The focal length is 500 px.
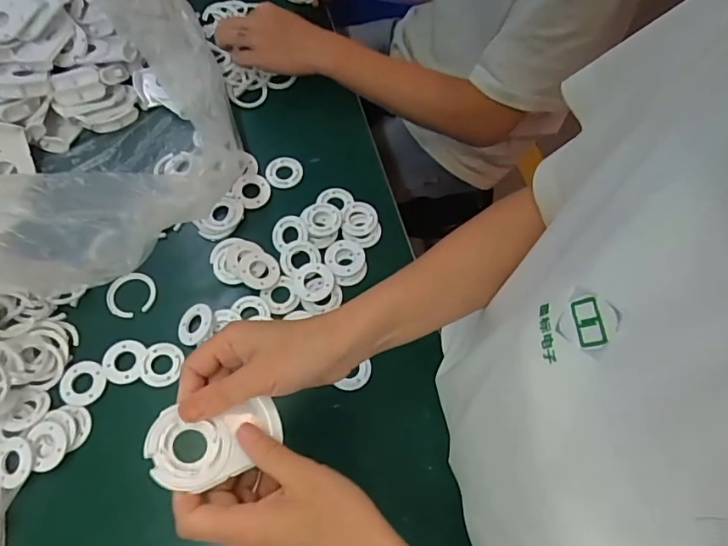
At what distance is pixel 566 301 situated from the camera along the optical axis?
0.818ft

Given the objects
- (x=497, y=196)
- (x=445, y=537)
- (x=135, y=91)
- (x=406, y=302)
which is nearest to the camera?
(x=406, y=302)

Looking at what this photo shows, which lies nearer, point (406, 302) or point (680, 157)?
point (680, 157)

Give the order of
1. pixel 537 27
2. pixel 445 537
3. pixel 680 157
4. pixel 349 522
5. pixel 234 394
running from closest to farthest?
pixel 680 157
pixel 349 522
pixel 234 394
pixel 445 537
pixel 537 27

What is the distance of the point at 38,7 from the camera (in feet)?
2.071

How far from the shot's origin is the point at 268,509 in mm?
294

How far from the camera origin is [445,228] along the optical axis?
41.69 inches

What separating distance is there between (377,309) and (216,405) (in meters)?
0.126

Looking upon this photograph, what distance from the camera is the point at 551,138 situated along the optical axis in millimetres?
840

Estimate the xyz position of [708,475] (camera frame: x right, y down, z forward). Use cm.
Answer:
(12.9, 7.6, 18.5)

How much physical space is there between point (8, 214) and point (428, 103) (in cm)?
48.0

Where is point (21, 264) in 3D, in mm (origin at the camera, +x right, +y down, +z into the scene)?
(-316, -8, 457)

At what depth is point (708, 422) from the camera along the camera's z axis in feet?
0.617

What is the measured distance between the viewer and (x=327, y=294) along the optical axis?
0.540 m

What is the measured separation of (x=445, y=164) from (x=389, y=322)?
1.894 feet

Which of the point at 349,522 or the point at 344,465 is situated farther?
the point at 344,465

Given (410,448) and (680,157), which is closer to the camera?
(680,157)

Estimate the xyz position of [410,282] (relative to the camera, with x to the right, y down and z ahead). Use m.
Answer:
(0.035, 0.007, 0.373)

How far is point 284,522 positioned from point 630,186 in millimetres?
259

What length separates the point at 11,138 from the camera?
58.1 cm

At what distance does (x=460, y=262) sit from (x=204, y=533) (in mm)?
249

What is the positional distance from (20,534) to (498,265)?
480 mm

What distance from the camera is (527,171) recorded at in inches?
35.13
